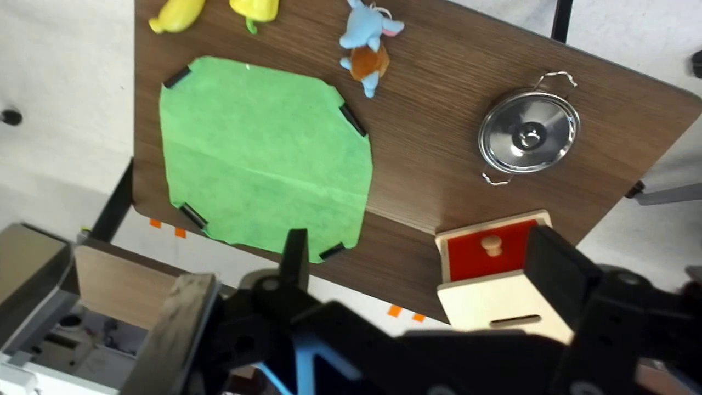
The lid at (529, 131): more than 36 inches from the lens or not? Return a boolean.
false
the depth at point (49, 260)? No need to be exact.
Maybe 69 inches.
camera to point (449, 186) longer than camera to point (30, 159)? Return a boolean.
false
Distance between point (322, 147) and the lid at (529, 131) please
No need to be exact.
I get 10 inches.
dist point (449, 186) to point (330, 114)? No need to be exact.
Estimated: 7 inches.
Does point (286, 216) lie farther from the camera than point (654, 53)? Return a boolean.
false
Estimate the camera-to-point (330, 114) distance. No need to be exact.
Around 20 inches.
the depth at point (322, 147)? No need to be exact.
21 inches, roughly.
